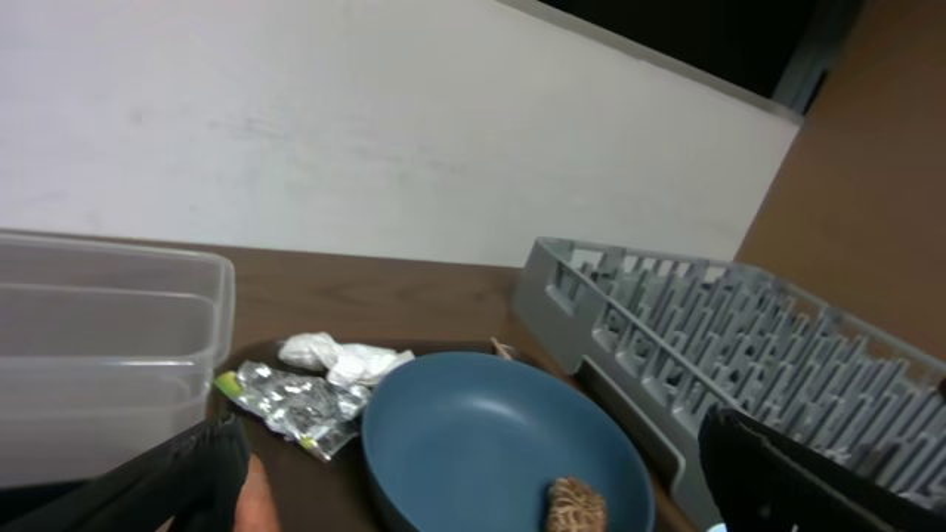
Looking at this photo, which direction (right or left) should the gripper shift to avoid the foil wrapper at (306,407)? right
Which direction, right or left, gets the blue plate at (481,429) over to the foil wrapper at (306,407)? left
Would the gripper's fingertips pass the foil wrapper at (306,407) on a forward move of 0.09 m? no
